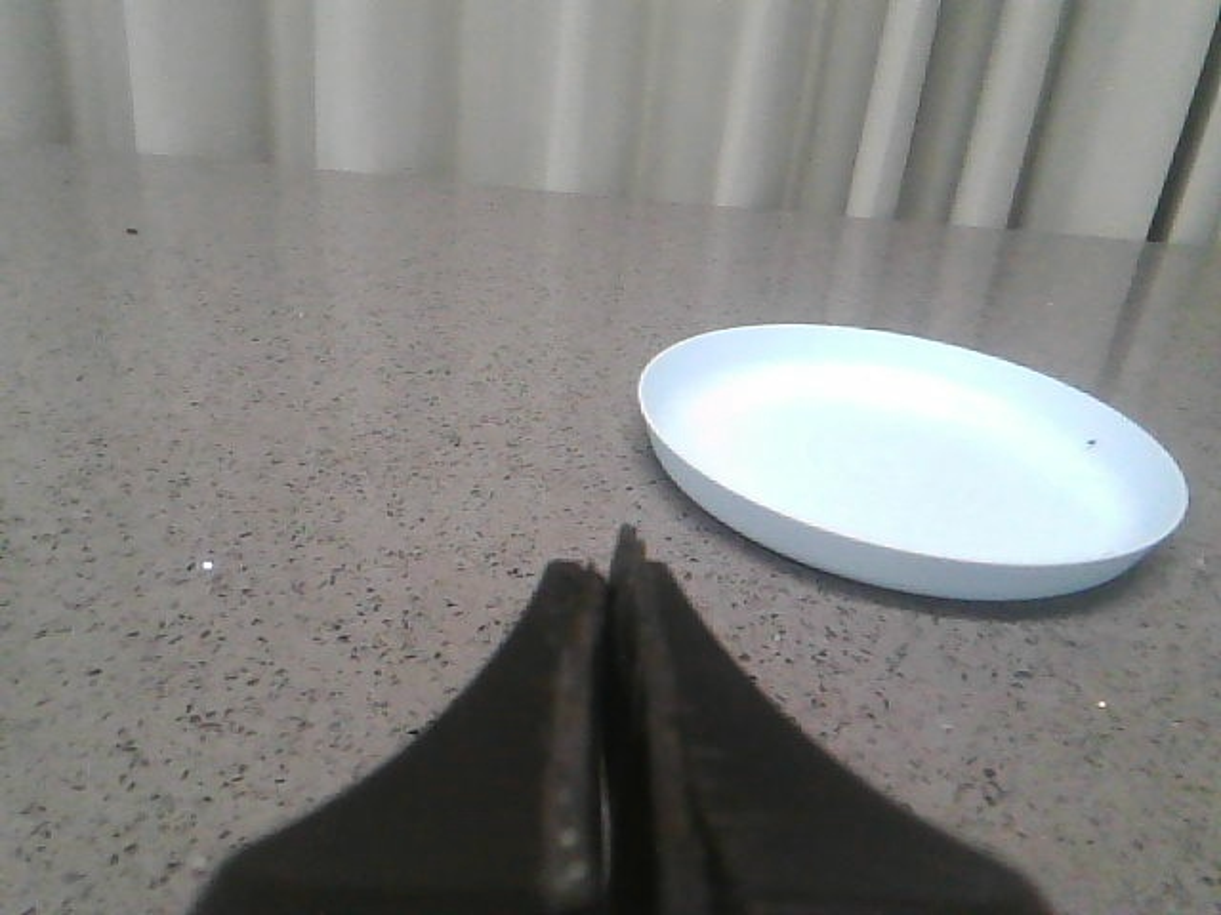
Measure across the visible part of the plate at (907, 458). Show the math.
Actual size ≈ 17.1 cm
Edge pixels: (637, 401), (1178, 526)
Size in the image = √((1178 − 637)² + (526 − 401)²) = 555 px
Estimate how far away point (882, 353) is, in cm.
40.8
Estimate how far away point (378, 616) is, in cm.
24.0
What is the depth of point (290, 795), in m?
0.19
